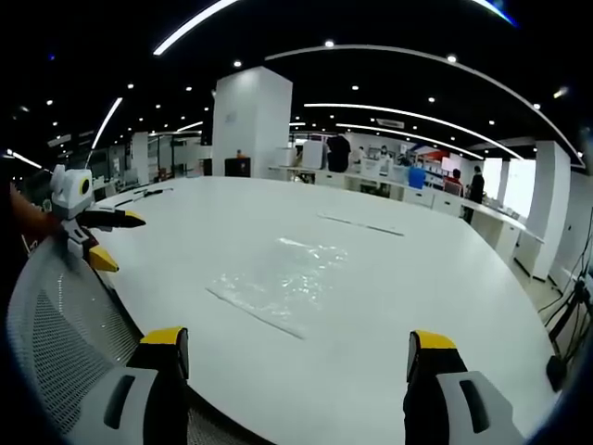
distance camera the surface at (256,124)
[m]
It's 2.42 meters away.
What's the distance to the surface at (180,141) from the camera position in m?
The depth is 4.95 meters.
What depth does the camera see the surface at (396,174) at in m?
It's about 2.24 meters away.
